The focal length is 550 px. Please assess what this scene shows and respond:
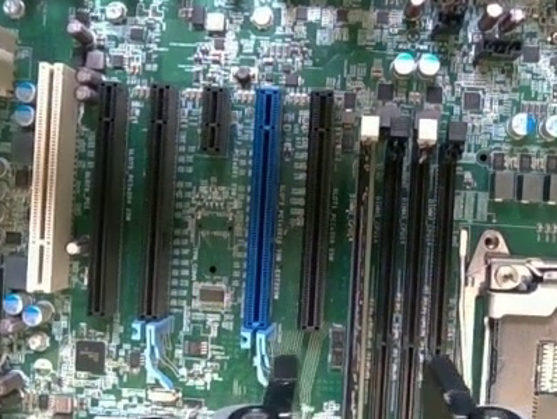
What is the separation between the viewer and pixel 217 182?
219 millimetres

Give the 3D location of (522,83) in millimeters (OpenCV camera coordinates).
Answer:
(94, -49, 206)

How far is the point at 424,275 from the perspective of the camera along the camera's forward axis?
206 mm

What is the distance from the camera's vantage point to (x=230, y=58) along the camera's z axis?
21.8 cm

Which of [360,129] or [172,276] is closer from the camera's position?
[360,129]

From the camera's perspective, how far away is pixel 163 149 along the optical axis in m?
0.215

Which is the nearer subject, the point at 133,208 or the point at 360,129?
the point at 360,129

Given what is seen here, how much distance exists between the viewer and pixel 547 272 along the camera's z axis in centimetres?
20.0

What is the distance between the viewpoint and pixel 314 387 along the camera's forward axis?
0.698ft

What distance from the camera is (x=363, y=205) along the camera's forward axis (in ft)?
0.687

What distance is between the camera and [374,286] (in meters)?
0.209

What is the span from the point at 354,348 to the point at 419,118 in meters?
0.091

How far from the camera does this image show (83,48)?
22.4 centimetres

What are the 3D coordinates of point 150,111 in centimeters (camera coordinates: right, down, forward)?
(-4.9, -3.8, 21.5)

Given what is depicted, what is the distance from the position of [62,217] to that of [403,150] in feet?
0.432

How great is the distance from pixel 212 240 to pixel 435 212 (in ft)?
0.287

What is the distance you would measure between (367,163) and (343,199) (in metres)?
0.017

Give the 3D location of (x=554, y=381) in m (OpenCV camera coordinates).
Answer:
(0.105, 0.066, 0.201)

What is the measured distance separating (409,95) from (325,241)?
0.213ft

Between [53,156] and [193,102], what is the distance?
55 mm
